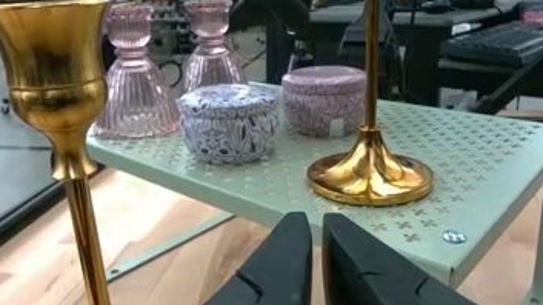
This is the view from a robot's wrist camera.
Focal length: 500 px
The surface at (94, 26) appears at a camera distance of 130 mm.
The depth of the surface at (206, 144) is 308 mm.
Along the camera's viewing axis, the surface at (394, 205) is 243 mm out.
